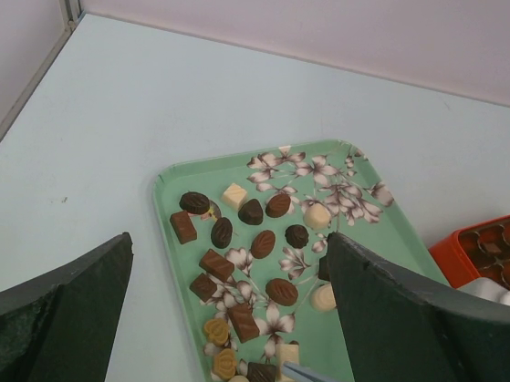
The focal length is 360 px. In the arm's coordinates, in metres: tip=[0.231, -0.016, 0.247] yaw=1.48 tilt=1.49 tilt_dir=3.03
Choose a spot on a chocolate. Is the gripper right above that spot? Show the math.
Chocolate: at (246, 329)
Where the gripper would land: (194, 354)
Offset right in the image: about 0.050 m
Offset up in the image: about 0.024 m
Image right, in the arm's axes = (cos(yaw), sin(yaw)) = (cos(1.48), sin(1.48)) = (0.091, 0.996)
Image up, in the arm's axes = (-sin(yaw), cos(yaw)) = (-0.996, 0.091)
Move = offset right * image right + offset up * image up = 0.050 * (0.091, 0.996) + 0.024 * (-0.996, 0.091) = (-0.019, 0.052) m
Goal = tip + move = (0.231, -0.016) + (-0.019, 0.052) = (0.212, 0.036) m
Length of the move = sqrt((-0.019)^2 + 0.052^2) = 0.055 m
Lined up (within 0.02 m)? 0.055 >= 0.02, so no
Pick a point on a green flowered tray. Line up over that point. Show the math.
Green flowered tray: at (327, 173)
Where the gripper would land: (194, 354)
Offset right in the image: about 0.175 m
Offset up in the image: about 0.243 m
Image right, in the arm's axes = (cos(yaw), sin(yaw)) = (cos(1.48), sin(1.48)) = (0.091, 0.996)
Image up, in the arm's axes = (-sin(yaw), cos(yaw)) = (-0.996, 0.091)
Move = offset right * image right + offset up * image up = 0.175 * (0.091, 0.996) + 0.243 * (-0.996, 0.091) = (-0.226, 0.196) m
Goal = tip + move = (0.231, -0.016) + (-0.226, 0.196) = (0.005, 0.180) m
Length of the move = sqrt((-0.226)^2 + 0.196^2) = 0.299 m
Lined up to begin with (within 0.02 m)? 0.299 >= 0.02, so no
